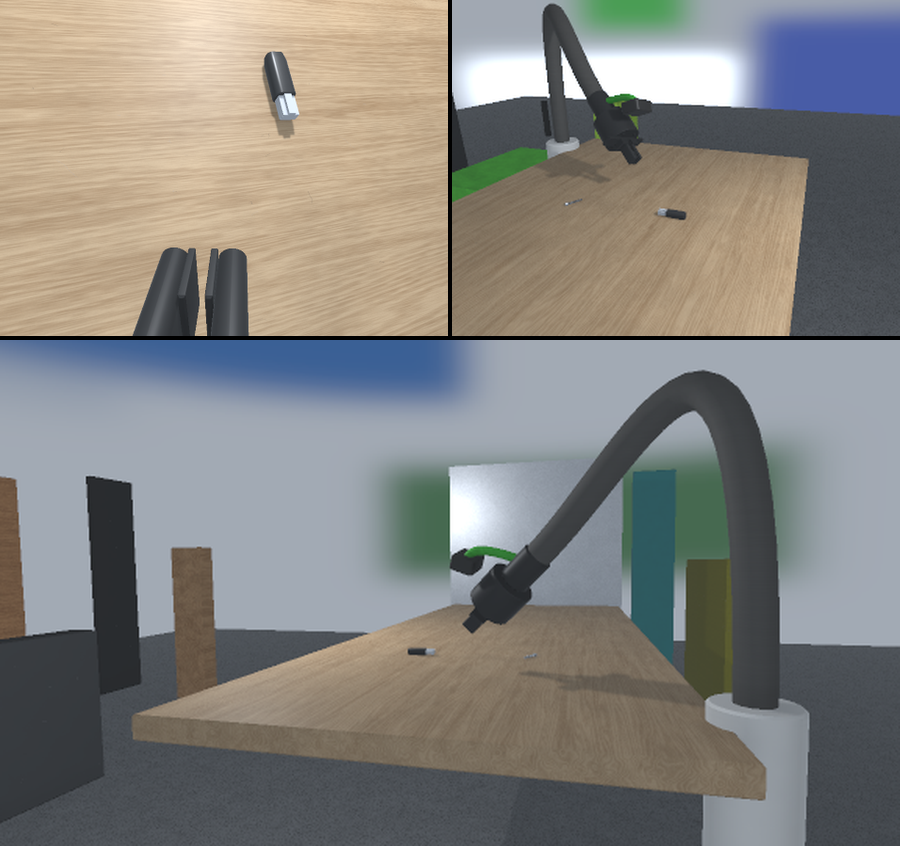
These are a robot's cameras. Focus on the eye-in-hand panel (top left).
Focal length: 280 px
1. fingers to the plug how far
From the fingertips, the distance to the plug comes to 13.9 centimetres.
